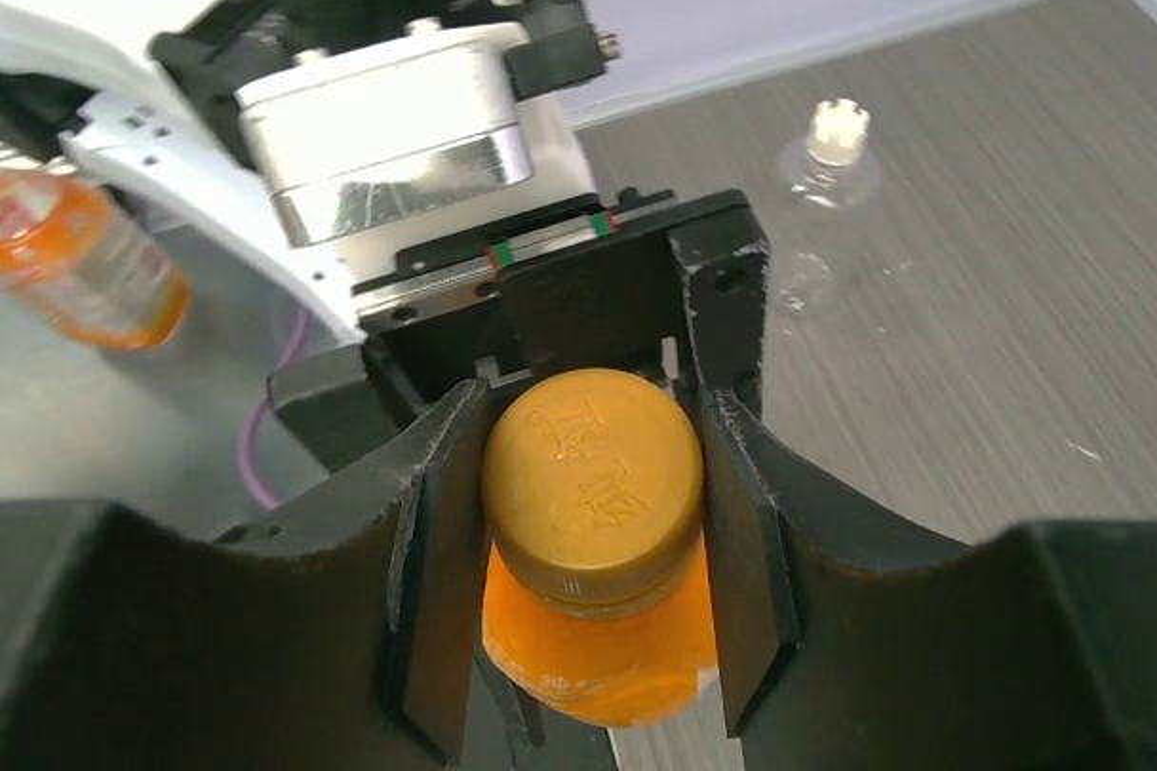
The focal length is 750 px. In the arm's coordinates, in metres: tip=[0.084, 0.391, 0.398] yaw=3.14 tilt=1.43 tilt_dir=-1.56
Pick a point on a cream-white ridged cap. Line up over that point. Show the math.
Cream-white ridged cap: pixel (840, 126)
Spot straight below the gripper: (597, 403)
Gap right in the image ~ 0.123 m
Gap up in the image ~ 0.267 m
Image right, in the arm's axes = (cos(yaw), sin(yaw)) = (cos(3.14), sin(3.14)) = (-1.000, 0.002)
Image up, in the arm's axes = (-sin(yaw), cos(yaw)) = (-0.002, -1.000)
Move = gap right * image right + gap up * image up = 0.123 * (-1.000, 0.002) + 0.267 * (-0.002, -1.000) = (-0.124, -0.267) m
New position = tip + move = (0.084, 0.391) + (-0.124, -0.267) = (-0.040, 0.124) m
Distance to move = sqrt((-0.124)**2 + (-0.267)**2) = 0.294 m
Lined up already (within 0.02 m)? 0.294 >= 0.02, so no
